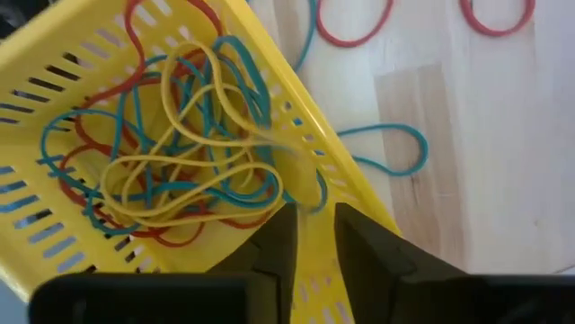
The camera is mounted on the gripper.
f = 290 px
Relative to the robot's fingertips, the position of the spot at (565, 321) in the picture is lower.
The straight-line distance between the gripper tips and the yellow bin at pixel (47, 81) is 0.11 metres.
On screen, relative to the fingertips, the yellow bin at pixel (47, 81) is higher.
